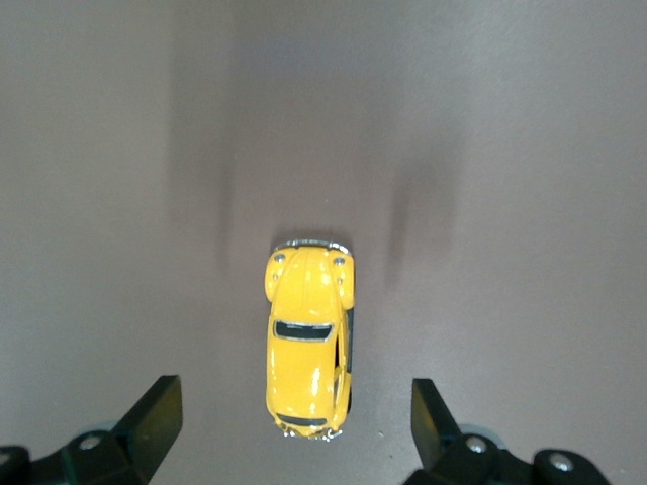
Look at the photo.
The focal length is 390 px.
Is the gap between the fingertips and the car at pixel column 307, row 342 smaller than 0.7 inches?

No.

